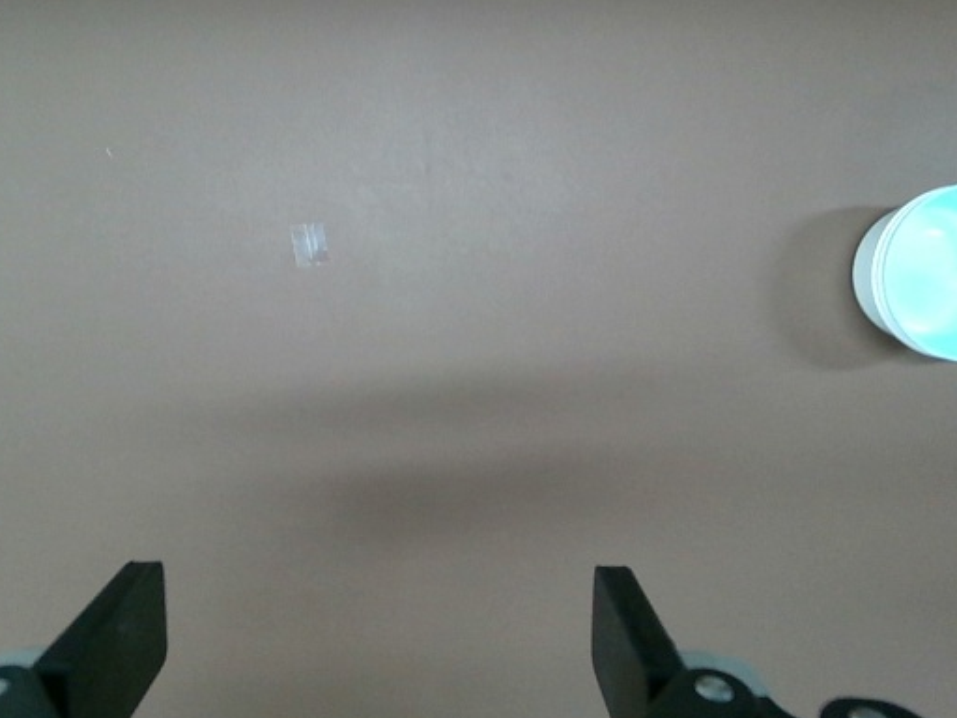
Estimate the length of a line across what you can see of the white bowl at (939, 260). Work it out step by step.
True span ≈ 11.7 cm
Edge pixels: (936, 189), (936, 356)
Span in pixels = 356 − 189 = 167 px
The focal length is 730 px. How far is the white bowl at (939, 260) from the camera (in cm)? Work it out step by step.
Depth = focal length × true span / span in pixels = 730 × 11.7 / 167 = 51.1 cm
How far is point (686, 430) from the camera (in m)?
0.540
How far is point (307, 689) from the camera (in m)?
0.546
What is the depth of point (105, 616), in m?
0.124
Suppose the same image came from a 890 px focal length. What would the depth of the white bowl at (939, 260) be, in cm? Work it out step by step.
Depth = focal length × true span / span in pixels = 890 × 11.7 / 167 = 62.4 cm
